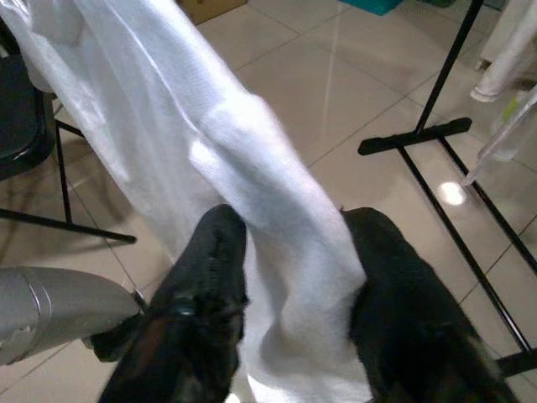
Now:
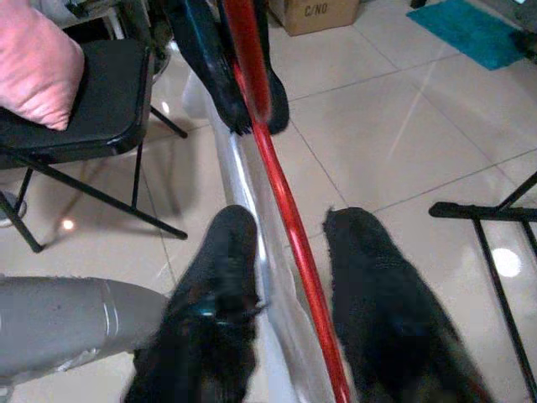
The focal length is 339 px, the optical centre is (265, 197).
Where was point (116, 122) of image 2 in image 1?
[19, 137]
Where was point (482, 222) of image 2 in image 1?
[406, 147]
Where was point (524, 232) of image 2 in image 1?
[443, 146]
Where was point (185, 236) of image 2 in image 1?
[133, 239]
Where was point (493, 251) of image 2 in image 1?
[420, 169]
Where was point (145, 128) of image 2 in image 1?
[55, 139]
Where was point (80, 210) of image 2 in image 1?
[18, 247]
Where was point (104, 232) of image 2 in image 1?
[48, 260]
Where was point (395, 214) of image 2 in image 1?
[328, 162]
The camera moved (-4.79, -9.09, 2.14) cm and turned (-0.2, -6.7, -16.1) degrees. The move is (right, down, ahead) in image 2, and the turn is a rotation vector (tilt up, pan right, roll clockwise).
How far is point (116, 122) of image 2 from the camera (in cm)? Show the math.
In image 1: (19, 137)
Lens distortion: small
Without the rotation = (19, 137) rotated by (0.2, 6.7, 16.1) degrees = (98, 84)
Disparity in y = 84 − 122 = -38 px
Pixels from centre = 84 − 197 = -113 px
Depth = (focal length × move down − pixels from centre × move ahead) ÷ disparity = (339 × (-9.09) − (-113) × 2.14) ÷ (-38) = (-3081.51 − (-241.82)) ÷ (-38) = -2839.69 ÷ (-38) = 74.7 cm
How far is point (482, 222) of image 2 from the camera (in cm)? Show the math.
In image 1: (406, 147)
Lens distortion: small
Without the rotation = (406, 147) rotated by (0.2, 6.7, 16.1) degrees = (464, 192)
Disparity in y = 192 − 222 = -30 px
Pixels from centre = 192 − 197 = -5 px
Depth = (focal length × move down − pixels from centre × move ahead) ÷ disparity = (339 × (-9.09) − (-5) × 2.14) ÷ (-30) = (-3081.51 − (-10.7)) ÷ (-30) = -3070.81 ÷ (-30) = 102.4 cm
